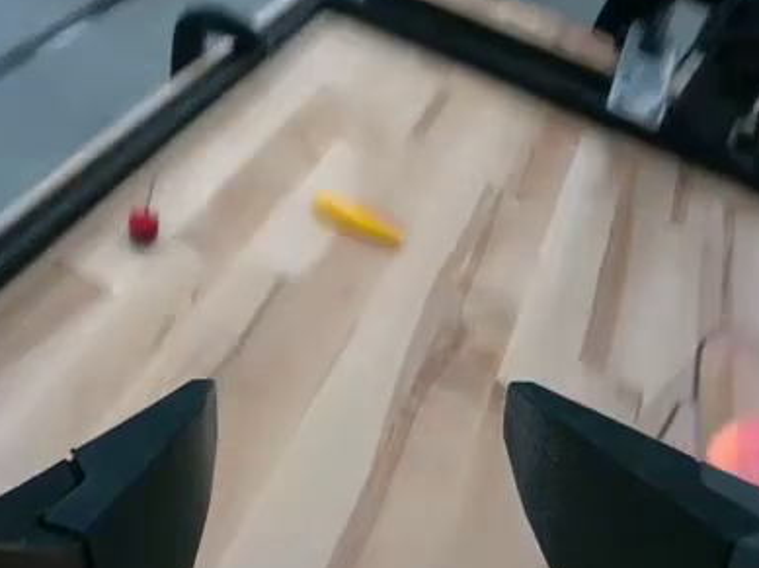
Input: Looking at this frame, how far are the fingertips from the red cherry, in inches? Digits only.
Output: 12.2
